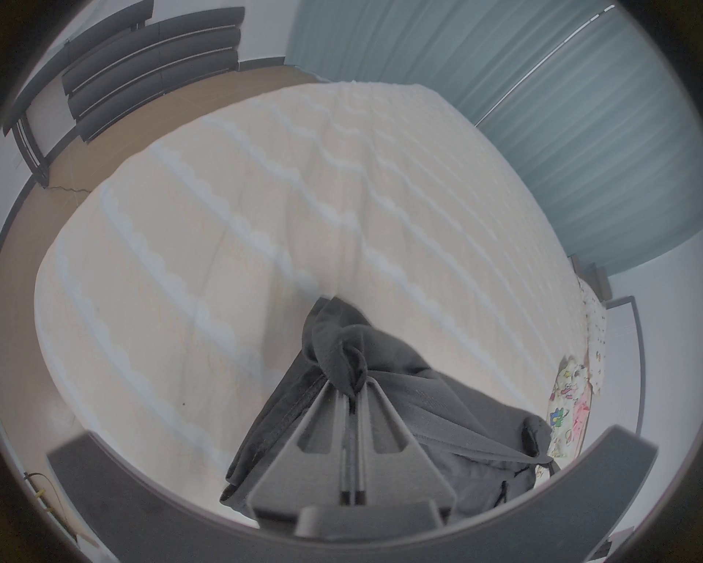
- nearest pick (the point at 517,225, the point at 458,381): The point at 458,381
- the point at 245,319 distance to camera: 13 cm
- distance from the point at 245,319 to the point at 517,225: 64 cm
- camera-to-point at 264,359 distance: 13 cm
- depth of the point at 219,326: 12 cm
